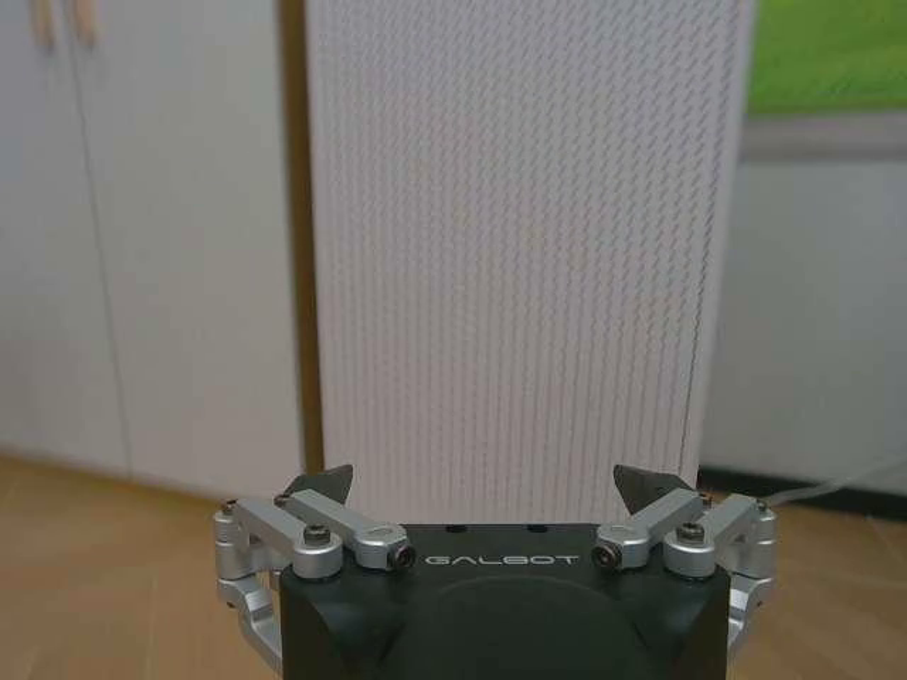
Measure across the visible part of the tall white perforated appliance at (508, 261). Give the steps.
Physical size ≈ 49.6 cm
Edges: (316, 261), (720, 261)
Size in pixels = 720 - 316 = 404 px
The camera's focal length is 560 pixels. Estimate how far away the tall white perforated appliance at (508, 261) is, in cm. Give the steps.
Distance from the camera = focal length · physical size / size in pixels = 560 · 49.6 / 404 = 68.8 cm
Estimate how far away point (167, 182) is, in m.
0.80
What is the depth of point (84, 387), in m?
0.95
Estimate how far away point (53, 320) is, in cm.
93.0
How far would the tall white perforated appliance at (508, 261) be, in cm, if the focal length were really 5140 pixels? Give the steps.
Distance from the camera = focal length · physical size / size in pixels = 5140 · 49.6 / 404 = 631.0 cm
